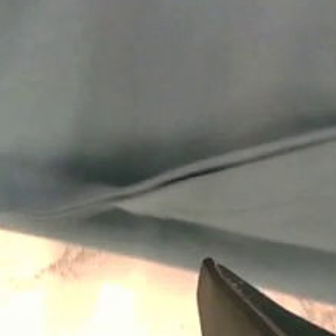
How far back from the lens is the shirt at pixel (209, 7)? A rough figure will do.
Maybe 0.20 m.
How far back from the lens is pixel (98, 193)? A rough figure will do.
Maybe 0.21 m.
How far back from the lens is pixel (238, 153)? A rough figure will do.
Maybe 0.21 m.
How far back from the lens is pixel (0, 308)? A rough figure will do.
Maybe 0.21 m.
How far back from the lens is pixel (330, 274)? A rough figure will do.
Maybe 0.23 m.
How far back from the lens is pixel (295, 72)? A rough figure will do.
Maybe 0.21 m.
